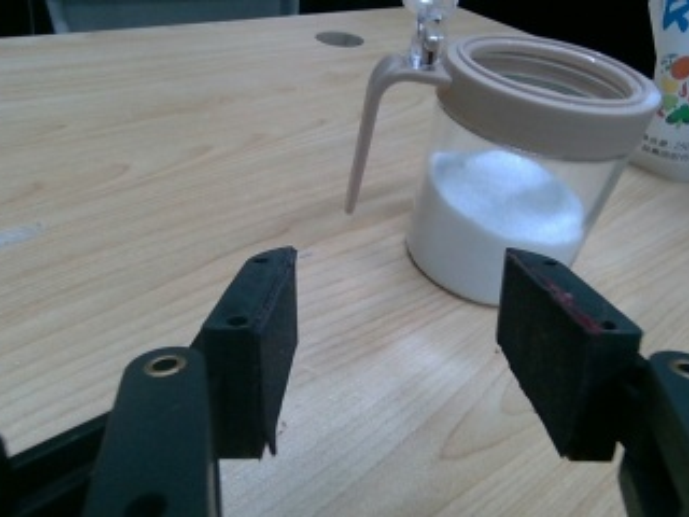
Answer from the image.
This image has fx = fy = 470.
shallower of the spot at pixel (x=5, y=291) and the spot at pixel (x=485, y=453)	The spot at pixel (x=485, y=453).
farther of the spot at pixel (x=22, y=222) and the spot at pixel (x=677, y=87)	The spot at pixel (x=677, y=87).
estimated depth of the spot at pixel (x=319, y=283)	20.8 cm.
the spot at pixel (x=580, y=274) to the spot at pixel (x=677, y=87) dist	15.1 cm.
